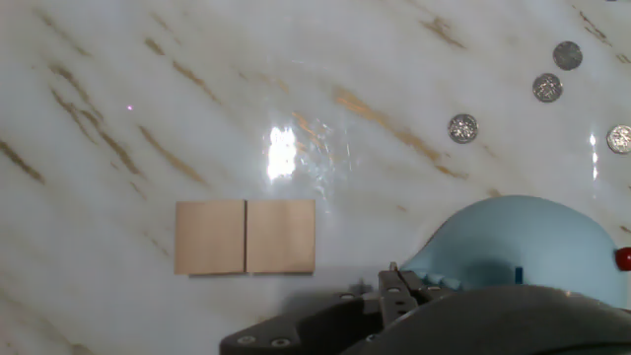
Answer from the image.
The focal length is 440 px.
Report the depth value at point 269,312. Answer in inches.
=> 13.0
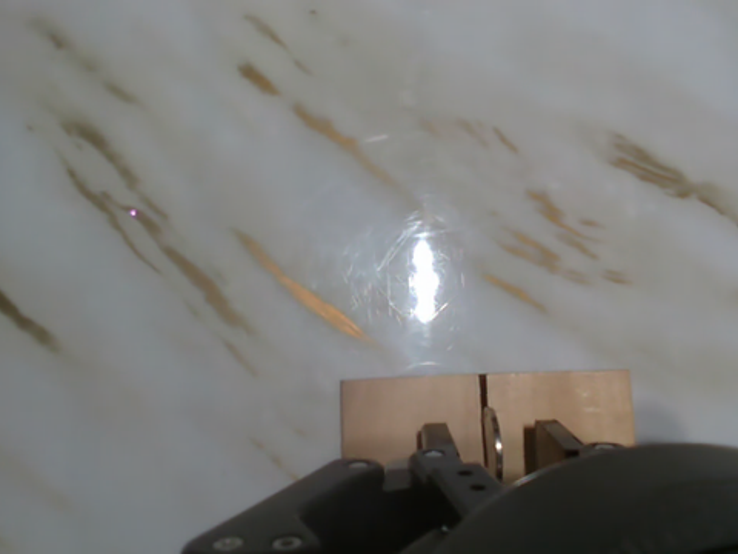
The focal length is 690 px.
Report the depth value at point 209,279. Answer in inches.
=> 11.1
